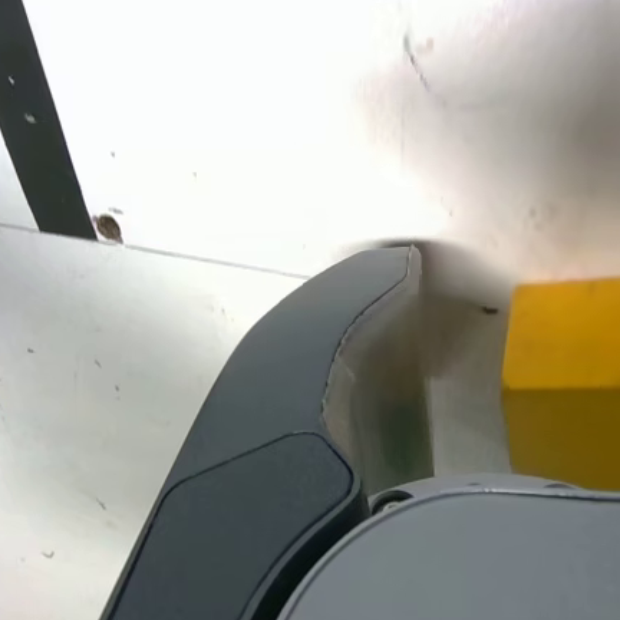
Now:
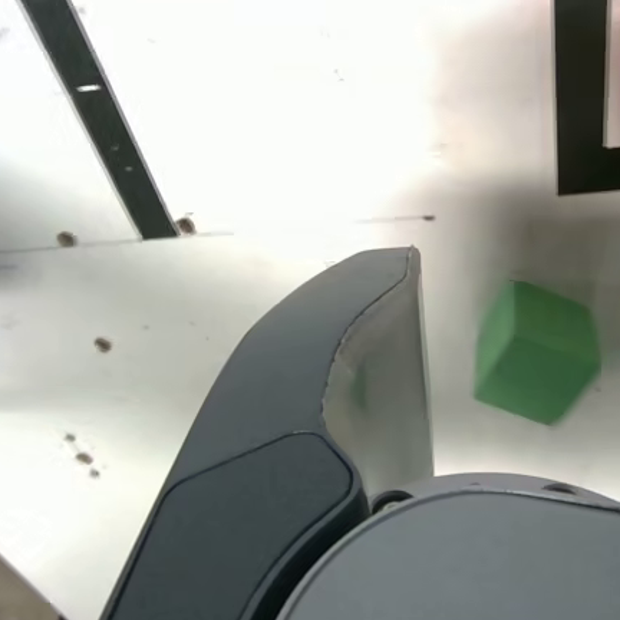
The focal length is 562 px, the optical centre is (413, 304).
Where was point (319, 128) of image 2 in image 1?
[348, 130]
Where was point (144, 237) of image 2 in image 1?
[44, 228]
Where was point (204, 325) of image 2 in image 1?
[114, 368]
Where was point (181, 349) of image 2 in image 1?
[76, 390]
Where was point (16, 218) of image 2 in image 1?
out of view
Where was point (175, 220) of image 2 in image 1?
[93, 215]
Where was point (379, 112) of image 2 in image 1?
[454, 129]
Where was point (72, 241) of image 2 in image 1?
out of view
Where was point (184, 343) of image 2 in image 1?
[81, 384]
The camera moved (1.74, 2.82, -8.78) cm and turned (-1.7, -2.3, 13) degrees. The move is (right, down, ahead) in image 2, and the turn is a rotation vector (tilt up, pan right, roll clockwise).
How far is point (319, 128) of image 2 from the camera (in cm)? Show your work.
Match in image 1: (348, 130)
Lens distortion: small
Corrected for the turn = (348, 130) rotated by (1.7, 2.3, -13) degrees = (331, 129)
Disparity in x = 331 - 319 = 12 px
Pixels from centre = 331 - 413 = -82 px
Depth = (focal length * move right - pixels from centre * move ahead) / disparity = (562 * 1.74 - (-82) * (-8.78)) / 12 = (977.88 - 719.96) / 12 = 257.92 / 12 = 21.5 cm
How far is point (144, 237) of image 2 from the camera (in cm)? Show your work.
Match in image 1: (44, 228)
Lens distortion: small
Corrected for the turn = (44, 228) rotated by (1.7, 2.3, -13) degrees = (65, 294)
Disparity in x = 65 - 144 = -79 px
Pixels from centre = 65 - 413 = -348 px
Depth = (focal length * move right - pixels from centre * move ahead) / disparity = (562 * 1.74 - (-348) * (-8.78)) / (-79) = (977.88 - 3055.44) / (-79) = -2077.56 / (-79) = 26.3 cm
